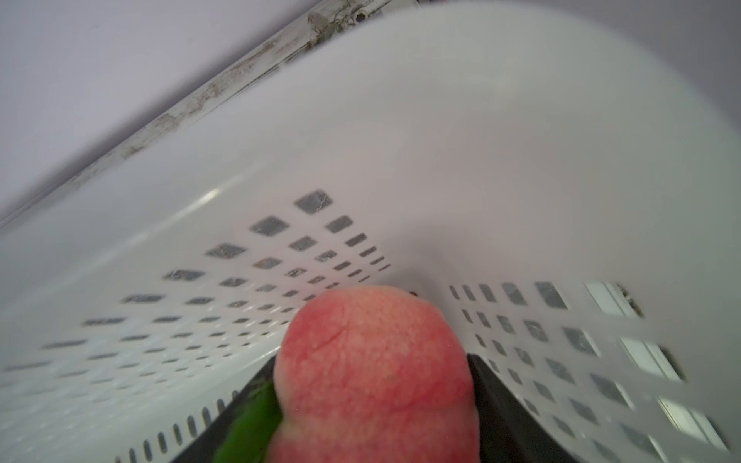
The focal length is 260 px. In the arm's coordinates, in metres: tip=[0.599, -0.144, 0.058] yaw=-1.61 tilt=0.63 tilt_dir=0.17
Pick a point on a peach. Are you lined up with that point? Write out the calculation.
Peach: at (374, 383)
Spot straight below the gripper: (384, 343)
Gap right in the picture ≈ 0.004 m
Gap up in the picture ≈ 0.009 m, ignoring height (the point only appears below the landing spot because of the viewpoint)
Picture right, in the arm's axes = (cos(yaw), sin(yaw)) = (cos(-1.61), sin(-1.61)) = (-0.039, -0.999)
Picture up, in the arm's axes = (-sin(yaw), cos(yaw)) = (0.999, -0.039)
Move = gap right × picture right + gap up × picture up = 0.004 × (-0.039, -0.999) + 0.009 × (0.999, -0.039) = (0.009, -0.004) m
New position = tip + move = (0.599, -0.144) + (0.009, -0.004) = (0.608, -0.148) m
Distance to move = √(0.009² + (-0.004)²) = 0.010 m
Lined up (within 0.02 m)? 0.010 < 0.02, so yes
